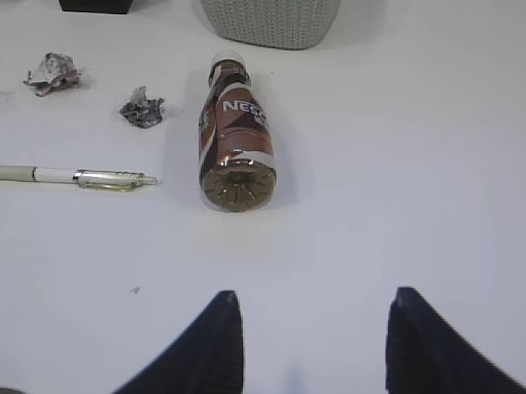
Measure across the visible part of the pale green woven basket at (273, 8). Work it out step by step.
Physical size ≈ 13.6 cm
Edge pixels: (205, 9), (337, 9)
Size in pixels = 337 - 205 = 132 px
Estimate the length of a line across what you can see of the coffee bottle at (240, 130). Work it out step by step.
Physical size ≈ 5.2 cm
Edge pixels: (200, 131), (268, 130)
Size in pixels = sqrt((268 - 200)^2 + (131 - 130)^2) = 68 px
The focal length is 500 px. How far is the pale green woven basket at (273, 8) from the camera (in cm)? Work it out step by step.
Distance from the camera = focal length * physical size / size in pixels = 500 * 13.6 / 132 = 51.5 cm
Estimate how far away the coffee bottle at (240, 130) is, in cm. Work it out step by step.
Distance from the camera = focal length * physical size / size in pixels = 500 * 5.2 / 68 = 38.2 cm
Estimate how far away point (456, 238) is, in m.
0.40
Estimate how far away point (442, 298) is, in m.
0.37
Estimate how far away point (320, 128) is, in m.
0.47
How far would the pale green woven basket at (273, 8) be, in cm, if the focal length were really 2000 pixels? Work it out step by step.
Distance from the camera = focal length * physical size / size in pixels = 2000 * 13.6 / 132 = 206.1 cm
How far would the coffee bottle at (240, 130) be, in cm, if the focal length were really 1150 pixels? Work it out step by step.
Distance from the camera = focal length * physical size / size in pixels = 1150 * 5.2 / 68 = 87.9 cm
